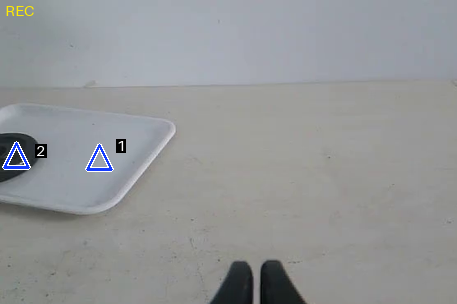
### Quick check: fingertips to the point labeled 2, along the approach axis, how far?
34 centimeters

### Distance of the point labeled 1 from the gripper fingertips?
42 centimeters

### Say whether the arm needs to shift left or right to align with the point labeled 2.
left

